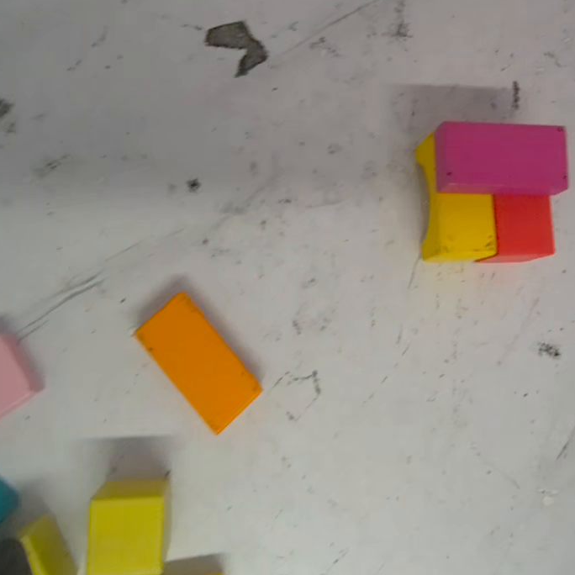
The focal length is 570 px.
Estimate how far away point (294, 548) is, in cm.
27.0
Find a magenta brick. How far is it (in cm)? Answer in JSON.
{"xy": [499, 156], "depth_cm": 26.3}
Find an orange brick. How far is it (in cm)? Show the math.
Position in the image: (199, 362)
Opposite edges: (158, 306), (239, 415)
Apparent size = sqrt((239 - 158)^2 + (415 - 306)^2) = 136 px
Physical size ≈ 5.9 cm
Depth = focal length * physical size / apparent size = 570 * 5.9 / 136 = 24.7 cm
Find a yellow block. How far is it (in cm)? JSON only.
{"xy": [459, 224], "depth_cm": 27.2}
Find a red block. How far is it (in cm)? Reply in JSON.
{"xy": [526, 227], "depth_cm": 27.7}
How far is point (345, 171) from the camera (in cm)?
29.6
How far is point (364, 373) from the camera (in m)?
0.285
